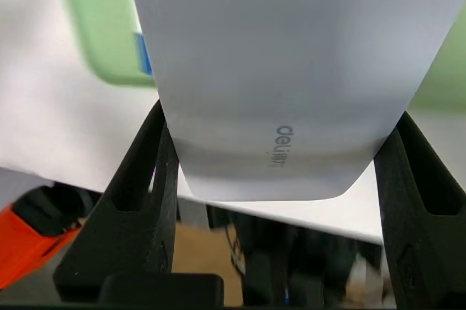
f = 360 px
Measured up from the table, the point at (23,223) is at 6 cm.
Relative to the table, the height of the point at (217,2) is 21 cm.
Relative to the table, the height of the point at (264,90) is 20 cm.
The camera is 27 cm above the table.
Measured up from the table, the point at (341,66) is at 19 cm.
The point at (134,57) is 0 cm above the table.
